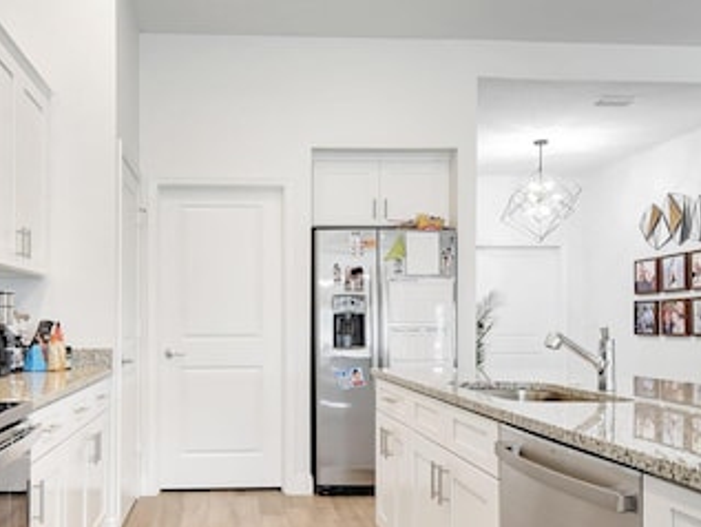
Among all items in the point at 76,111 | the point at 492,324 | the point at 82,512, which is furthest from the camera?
the point at 492,324

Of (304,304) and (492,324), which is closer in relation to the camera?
(304,304)

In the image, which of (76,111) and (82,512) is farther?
(76,111)

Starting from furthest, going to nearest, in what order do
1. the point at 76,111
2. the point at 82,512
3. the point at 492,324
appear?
the point at 492,324 > the point at 76,111 > the point at 82,512

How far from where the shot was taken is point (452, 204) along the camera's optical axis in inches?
184

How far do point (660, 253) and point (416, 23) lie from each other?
404 centimetres

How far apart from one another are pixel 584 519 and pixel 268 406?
313cm

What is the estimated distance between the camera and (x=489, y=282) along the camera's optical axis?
8355 mm

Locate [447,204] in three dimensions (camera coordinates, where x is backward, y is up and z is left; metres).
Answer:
(-4.71, 0.39, -0.64)

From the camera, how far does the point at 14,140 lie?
2.55 metres

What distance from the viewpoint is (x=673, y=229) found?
691 centimetres

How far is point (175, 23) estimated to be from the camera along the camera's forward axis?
13.9 feet

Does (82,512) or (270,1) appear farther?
(270,1)

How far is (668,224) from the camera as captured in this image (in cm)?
699

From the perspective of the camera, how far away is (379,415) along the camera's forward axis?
320 cm

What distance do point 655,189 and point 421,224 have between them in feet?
12.6

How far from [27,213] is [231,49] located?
219 cm

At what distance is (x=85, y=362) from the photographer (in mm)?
3049

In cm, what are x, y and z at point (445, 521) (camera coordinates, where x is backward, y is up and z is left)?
(-218, -85, -30)

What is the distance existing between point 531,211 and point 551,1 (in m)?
2.30

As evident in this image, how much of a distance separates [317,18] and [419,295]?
186 centimetres

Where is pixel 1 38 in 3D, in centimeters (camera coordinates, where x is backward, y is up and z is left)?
(-240, 84, 131)

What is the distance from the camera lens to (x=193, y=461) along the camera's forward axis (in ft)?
13.7
